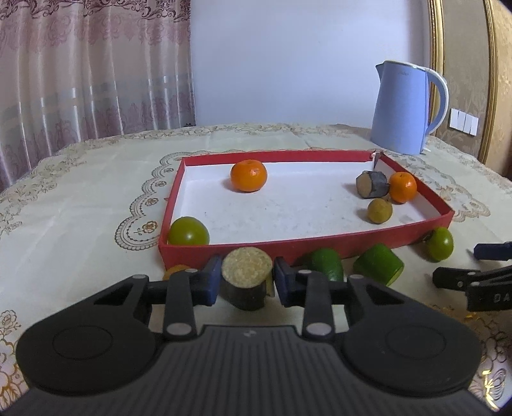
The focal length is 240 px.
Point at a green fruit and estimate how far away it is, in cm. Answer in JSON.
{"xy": [188, 232], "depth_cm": 18.6}
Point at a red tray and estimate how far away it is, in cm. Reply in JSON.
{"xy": [320, 248], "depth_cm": 17.8}
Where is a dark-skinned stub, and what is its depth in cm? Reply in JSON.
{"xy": [245, 282], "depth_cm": 14.3}
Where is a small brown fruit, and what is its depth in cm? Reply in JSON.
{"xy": [379, 210], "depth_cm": 23.7}
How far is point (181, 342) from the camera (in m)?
0.057
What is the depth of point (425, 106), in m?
0.444
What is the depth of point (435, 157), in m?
0.495
